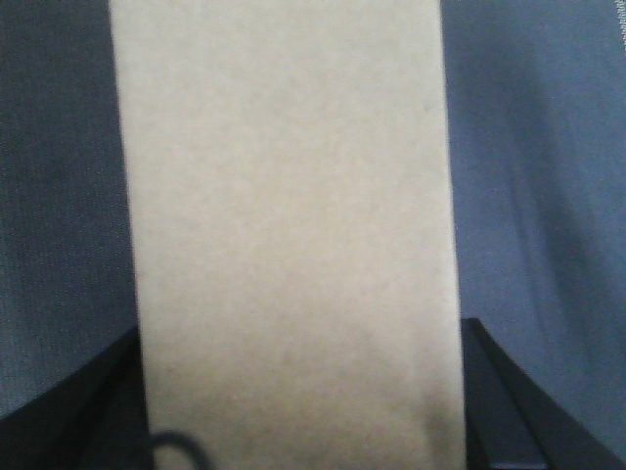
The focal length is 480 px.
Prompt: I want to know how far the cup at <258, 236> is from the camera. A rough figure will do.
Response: Can't see any cup

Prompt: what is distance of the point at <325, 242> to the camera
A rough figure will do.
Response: 3 in

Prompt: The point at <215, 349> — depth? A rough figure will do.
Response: 3 in

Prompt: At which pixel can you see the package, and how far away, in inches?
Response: <293, 225>, 3 in

